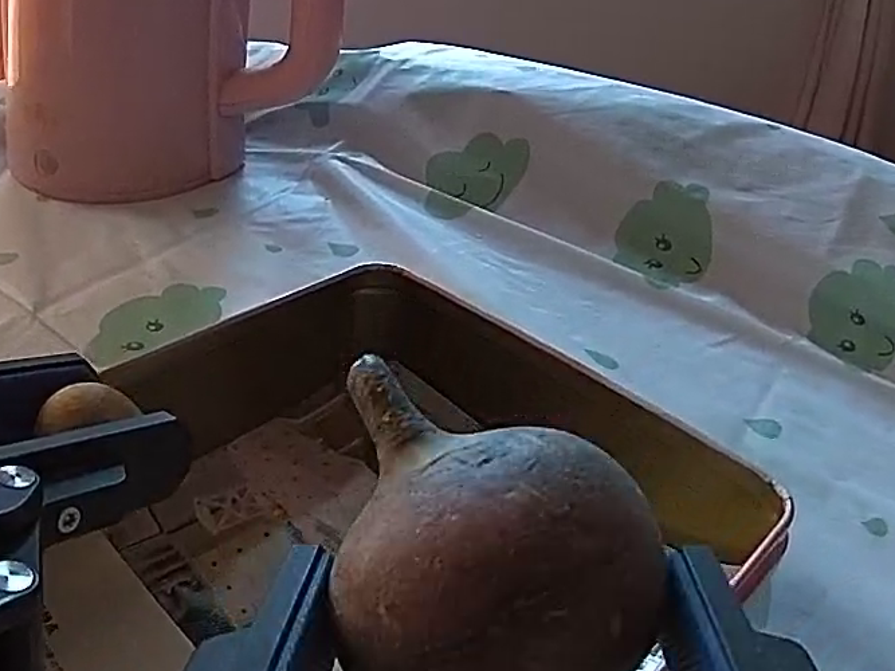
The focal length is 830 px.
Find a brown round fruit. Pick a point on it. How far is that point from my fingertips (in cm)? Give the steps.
Where the fingertips would meet: pixel (500, 578), depth: about 12.9 cm
Brown round fruit: pixel (495, 592), depth: about 9.4 cm
Ahead = object depth - fingertip depth = 9.4 - 12.9 = -3.5 cm
Right of the fingertips: about -0.1 cm
Down from the fingertips: about -0.8 cm
Straight-line distance = sqrt(ahead^2 + right^2 + down^2) = sqrt((-3.5)^2 + (-0.1)^2 + (-0.8)^2) = 3.6 cm
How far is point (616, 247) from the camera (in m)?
0.36
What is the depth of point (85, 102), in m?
0.35
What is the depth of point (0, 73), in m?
0.82
